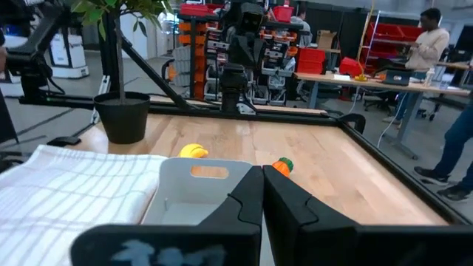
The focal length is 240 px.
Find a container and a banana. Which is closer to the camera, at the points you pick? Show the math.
Container: at (193, 193), depth ≈ 36.8 cm
Banana: at (194, 151), depth ≈ 47.4 cm
Compare the depths: 36.8 < 47.4
Closer to the camera: container
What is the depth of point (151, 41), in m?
4.379
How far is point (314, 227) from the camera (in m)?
0.054
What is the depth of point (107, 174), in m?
0.402
